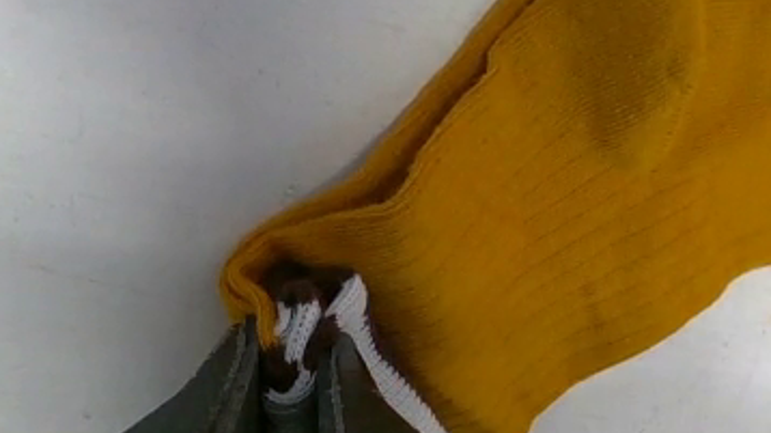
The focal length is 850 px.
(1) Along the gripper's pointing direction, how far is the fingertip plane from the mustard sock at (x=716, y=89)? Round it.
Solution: 5 cm.
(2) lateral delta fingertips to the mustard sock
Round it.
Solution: 8 cm to the right.
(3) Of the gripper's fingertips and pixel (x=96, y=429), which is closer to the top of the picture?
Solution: The gripper's fingertips.
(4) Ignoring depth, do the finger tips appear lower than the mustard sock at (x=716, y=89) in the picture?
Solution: Yes.
